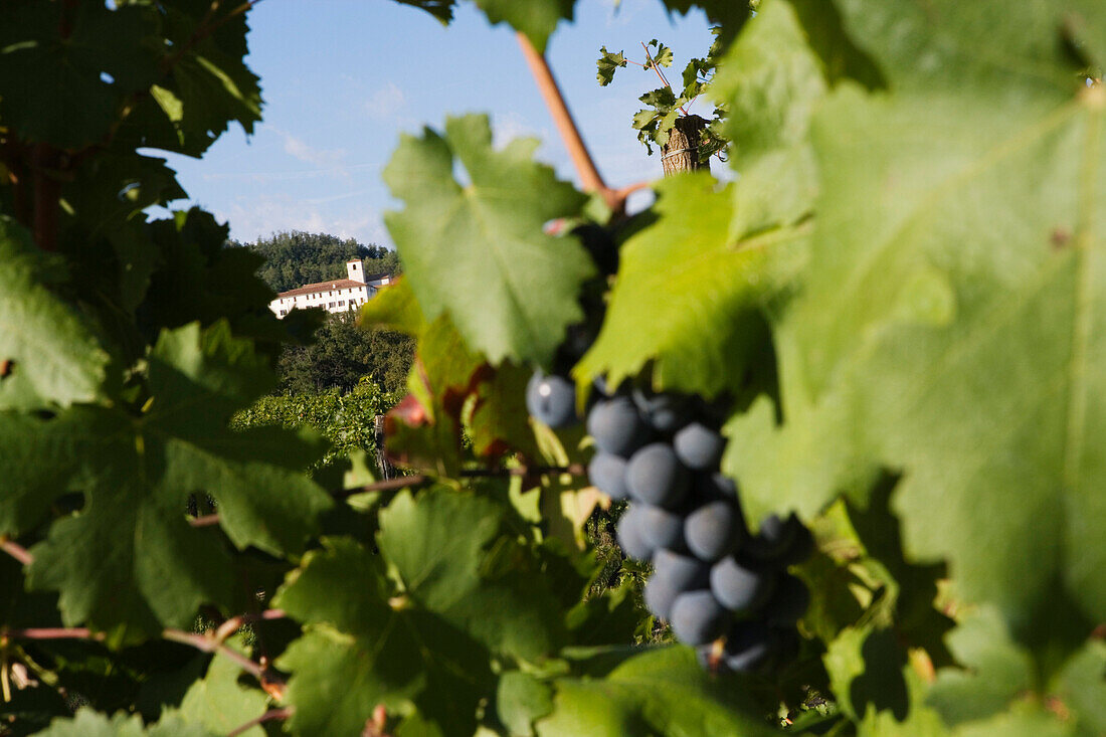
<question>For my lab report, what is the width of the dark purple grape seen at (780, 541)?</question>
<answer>0.5in</answer>
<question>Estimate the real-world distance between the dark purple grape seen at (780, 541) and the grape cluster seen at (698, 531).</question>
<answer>0.8in</answer>
